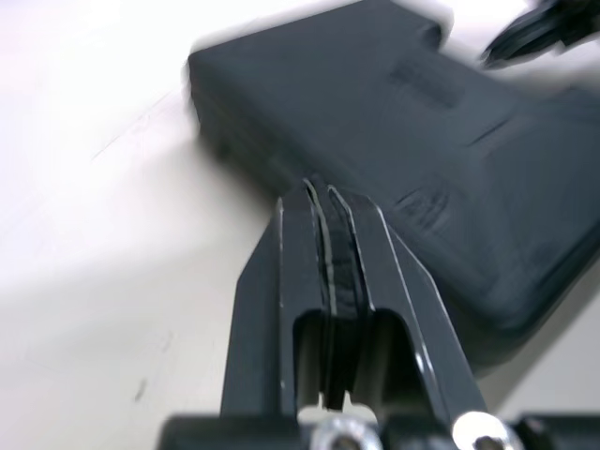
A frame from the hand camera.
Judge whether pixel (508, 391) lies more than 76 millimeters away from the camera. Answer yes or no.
Yes
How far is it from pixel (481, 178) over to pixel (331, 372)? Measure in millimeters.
The straight-line distance between pixel (481, 178) and pixel (331, 372) is 128 millimeters.
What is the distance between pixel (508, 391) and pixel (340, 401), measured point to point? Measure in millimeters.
The straight-line distance between pixel (508, 391) and pixel (340, 401) is 123 millimeters.
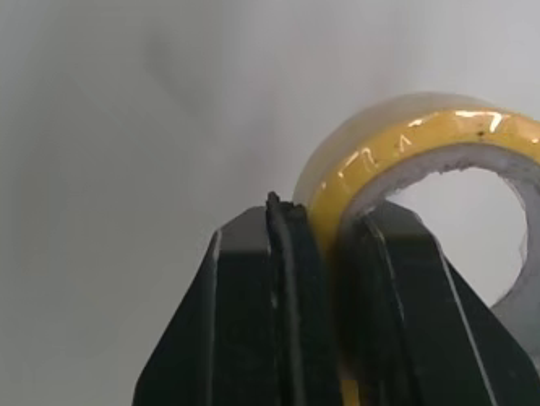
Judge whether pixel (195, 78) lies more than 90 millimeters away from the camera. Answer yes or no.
Yes
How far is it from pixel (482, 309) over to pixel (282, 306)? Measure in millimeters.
The straight-line distance between pixel (482, 309) and pixel (282, 306) is 22 millimeters.
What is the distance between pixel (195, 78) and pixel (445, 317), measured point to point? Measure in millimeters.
The straight-line distance between pixel (195, 78) and pixel (445, 317) is 97 millimeters.
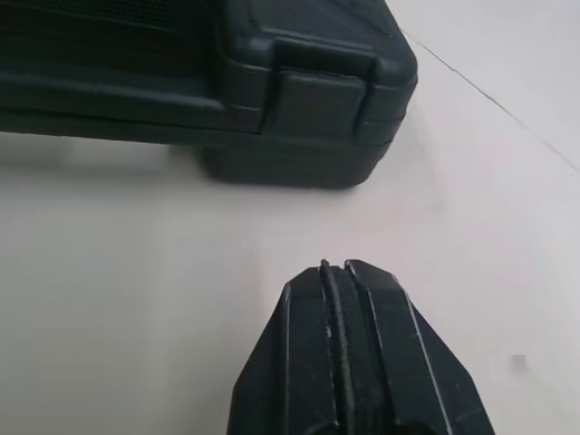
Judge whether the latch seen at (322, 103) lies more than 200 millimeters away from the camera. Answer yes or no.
No
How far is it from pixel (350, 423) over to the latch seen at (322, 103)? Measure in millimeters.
The straight-line distance between pixel (350, 423) and the latch seen at (322, 103) is 104 millimeters.
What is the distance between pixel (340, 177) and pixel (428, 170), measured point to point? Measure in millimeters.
The straight-line distance between pixel (340, 177) and pixel (428, 170) is 54 millimeters.
